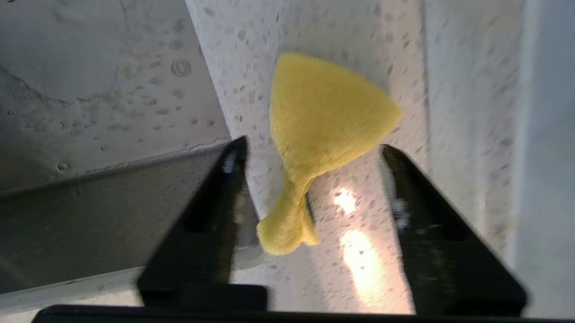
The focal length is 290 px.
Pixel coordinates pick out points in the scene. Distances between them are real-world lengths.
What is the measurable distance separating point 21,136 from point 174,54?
0.689ft

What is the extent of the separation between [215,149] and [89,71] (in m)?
0.155

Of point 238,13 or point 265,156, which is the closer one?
point 238,13

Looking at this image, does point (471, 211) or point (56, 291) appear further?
point (56, 291)

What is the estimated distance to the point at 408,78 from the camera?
0.136m

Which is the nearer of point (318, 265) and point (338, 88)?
point (338, 88)

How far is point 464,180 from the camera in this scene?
0.122m

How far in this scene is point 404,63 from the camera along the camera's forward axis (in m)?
0.133

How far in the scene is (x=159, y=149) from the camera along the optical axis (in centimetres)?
34.2

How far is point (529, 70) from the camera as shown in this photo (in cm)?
9.3

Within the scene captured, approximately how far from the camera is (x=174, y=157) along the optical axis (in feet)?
1.175

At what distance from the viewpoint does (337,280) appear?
18.6 centimetres

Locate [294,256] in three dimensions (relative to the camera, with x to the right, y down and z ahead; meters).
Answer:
(0.005, 0.058, 0.178)

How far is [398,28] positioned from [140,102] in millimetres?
287

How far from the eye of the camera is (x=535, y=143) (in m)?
0.099

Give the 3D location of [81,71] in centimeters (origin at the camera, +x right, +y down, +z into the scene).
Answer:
(-22.1, -9.7, 30.8)

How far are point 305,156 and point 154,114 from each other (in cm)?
26.0
